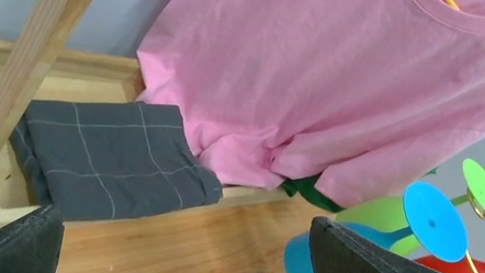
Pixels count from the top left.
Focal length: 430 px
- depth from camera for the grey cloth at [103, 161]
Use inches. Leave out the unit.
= 21.5
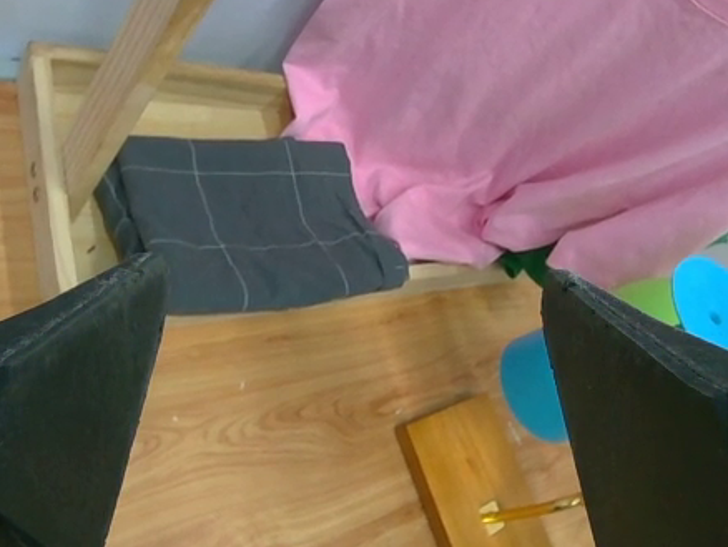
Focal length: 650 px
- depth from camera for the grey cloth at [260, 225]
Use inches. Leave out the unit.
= 22.6
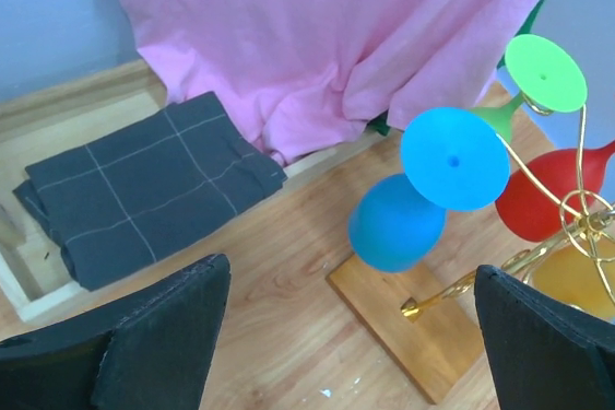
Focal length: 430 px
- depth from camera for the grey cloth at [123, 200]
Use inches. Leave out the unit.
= 18.7
